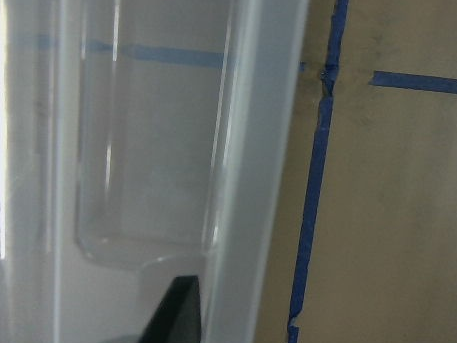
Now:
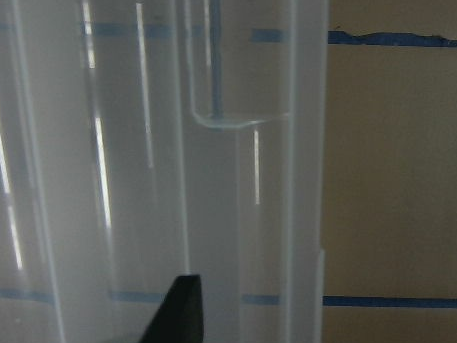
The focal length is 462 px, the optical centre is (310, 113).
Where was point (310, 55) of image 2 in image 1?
[434, 105]
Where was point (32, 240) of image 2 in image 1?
[81, 294]
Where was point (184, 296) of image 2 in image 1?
on the gripper
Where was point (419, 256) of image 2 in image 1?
out of view
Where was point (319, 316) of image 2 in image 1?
out of view
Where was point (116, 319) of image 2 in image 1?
out of view
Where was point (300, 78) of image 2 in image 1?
[419, 129]
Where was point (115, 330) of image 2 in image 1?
out of view
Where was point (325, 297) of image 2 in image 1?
out of view
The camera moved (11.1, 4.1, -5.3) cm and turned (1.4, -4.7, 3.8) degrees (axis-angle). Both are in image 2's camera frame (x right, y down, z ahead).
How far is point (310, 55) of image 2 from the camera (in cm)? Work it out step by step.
Same point in image 1: (434, 105)
Lens distortion: small
Corrected for the turn = (434, 105) rotated by (-1.4, 4.7, -3.8) degrees = (475, 107)
Disparity in x = 475 − 310 = 165 px
Pixels from centre = 475 − 310 = 165 px
Depth = (focal length × move right − pixels from centre × move ahead) ÷ disparity = (462 × 11.1 − 165 × (-5.3)) ÷ 165 = (5128.2 − (-874.5)) ÷ 165 = 6002.7 ÷ 165 = 36.4 cm
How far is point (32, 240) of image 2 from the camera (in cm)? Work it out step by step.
Same point in image 1: (81, 294)
Lens distortion: small
Corrected for the turn = (81, 294) rotated by (-1.4, 4.7, -3.8) degrees = (137, 314)
Disparity in x = 137 − 32 = 105 px
Pixels from centre = 137 − 310 = -173 px
Depth = (focal length × move right − pixels from centre × move ahead) ÷ disparity = (462 × 11.1 − (-173) × (-5.3)) ÷ 105 = (5128.2 − 916.9) ÷ 105 = 4211.3 ÷ 105 = 40.1 cm
